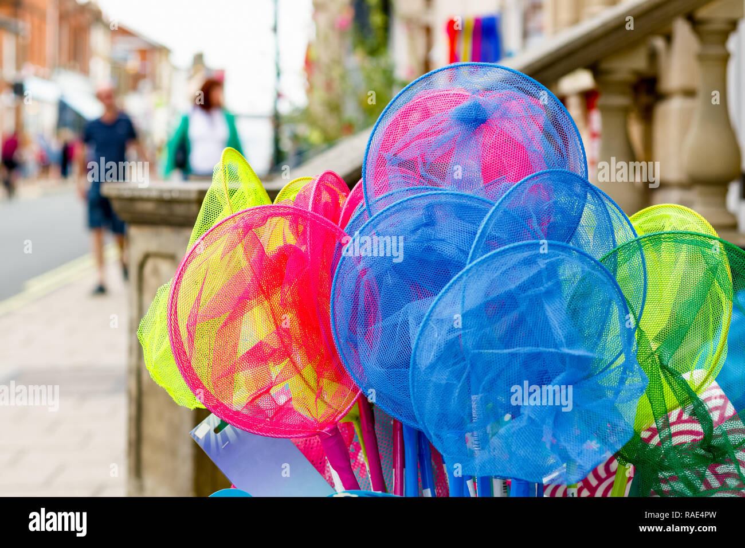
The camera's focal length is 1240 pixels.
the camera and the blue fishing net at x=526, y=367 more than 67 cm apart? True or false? True
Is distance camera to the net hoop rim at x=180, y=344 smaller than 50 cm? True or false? False
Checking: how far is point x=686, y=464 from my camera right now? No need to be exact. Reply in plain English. Approximately 110 cm.
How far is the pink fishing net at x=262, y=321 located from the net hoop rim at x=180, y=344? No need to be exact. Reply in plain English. ~8 cm
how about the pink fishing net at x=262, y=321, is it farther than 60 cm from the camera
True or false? True
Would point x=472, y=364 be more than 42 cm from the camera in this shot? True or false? True
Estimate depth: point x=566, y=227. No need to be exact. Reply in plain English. Depth: 105 cm.
